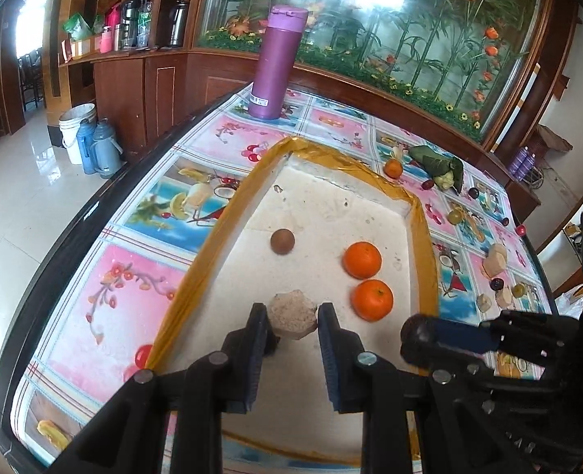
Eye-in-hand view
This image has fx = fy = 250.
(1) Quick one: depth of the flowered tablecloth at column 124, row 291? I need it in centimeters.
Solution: 16.4 cm.
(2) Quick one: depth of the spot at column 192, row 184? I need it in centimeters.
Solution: 26.0 cm.
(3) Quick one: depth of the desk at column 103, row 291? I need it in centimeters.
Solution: 15.7 cm.
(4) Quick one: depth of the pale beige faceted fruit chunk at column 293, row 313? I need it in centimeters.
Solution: 11.2 cm.
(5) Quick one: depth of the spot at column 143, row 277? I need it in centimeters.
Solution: 17.7 cm.
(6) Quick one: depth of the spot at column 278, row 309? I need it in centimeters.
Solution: 11.3 cm.
